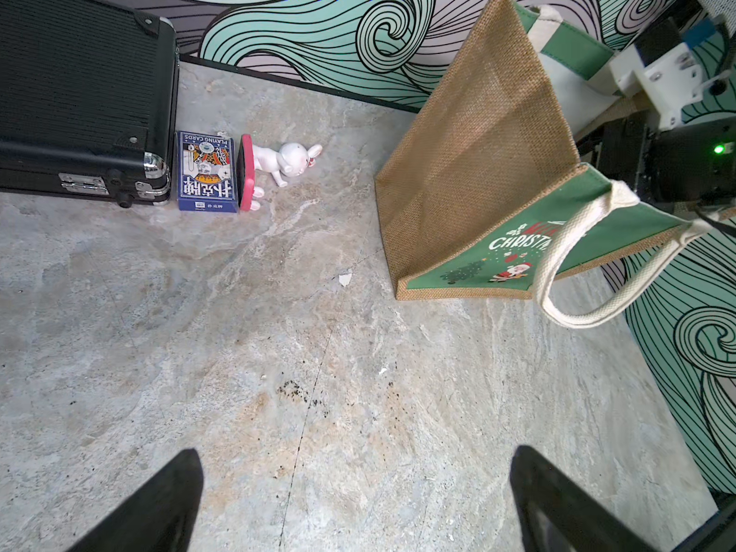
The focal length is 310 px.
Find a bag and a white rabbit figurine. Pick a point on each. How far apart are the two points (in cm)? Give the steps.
Bag: at (501, 217), depth ≈ 26.2 cm
White rabbit figurine: at (286, 162), depth ≈ 37.3 cm
Offset in the image plane ≈ 22.3 cm
Depth offset = 37.3 − 26.2 = 11.1 cm
Total distance = √(offset in the image plane² + depth offset²) = √(22.3² + 11.1²) = 24.9 cm
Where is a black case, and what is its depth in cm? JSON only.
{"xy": [50, 79], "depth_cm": 27.4}
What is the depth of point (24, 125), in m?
0.252
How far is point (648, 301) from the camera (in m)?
0.606
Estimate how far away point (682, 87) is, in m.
0.263
